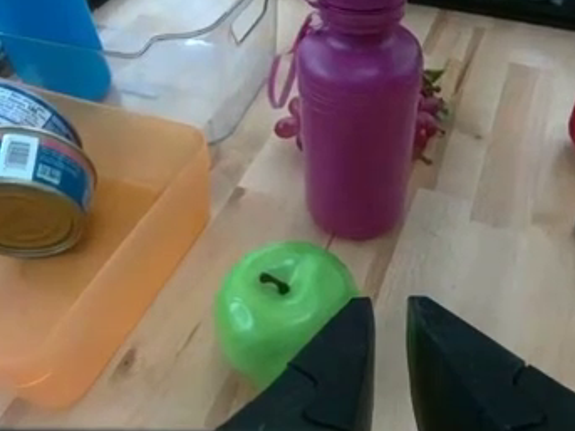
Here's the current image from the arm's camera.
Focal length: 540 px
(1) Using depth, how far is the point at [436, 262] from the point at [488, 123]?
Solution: 166 mm.
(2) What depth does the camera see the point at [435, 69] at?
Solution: 516 mm.
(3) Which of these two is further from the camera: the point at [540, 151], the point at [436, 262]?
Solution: The point at [540, 151].
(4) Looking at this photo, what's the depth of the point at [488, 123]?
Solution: 460 mm.
